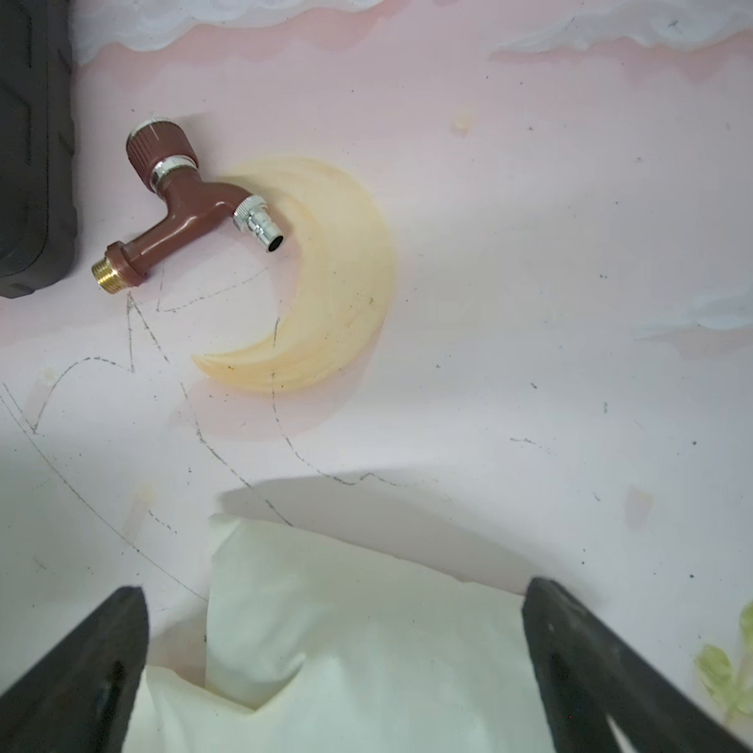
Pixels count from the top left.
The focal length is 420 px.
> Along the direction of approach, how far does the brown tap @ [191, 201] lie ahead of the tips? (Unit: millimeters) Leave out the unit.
214
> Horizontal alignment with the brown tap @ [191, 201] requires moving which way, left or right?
left
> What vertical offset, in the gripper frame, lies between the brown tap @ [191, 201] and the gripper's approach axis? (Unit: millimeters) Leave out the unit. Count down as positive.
-57
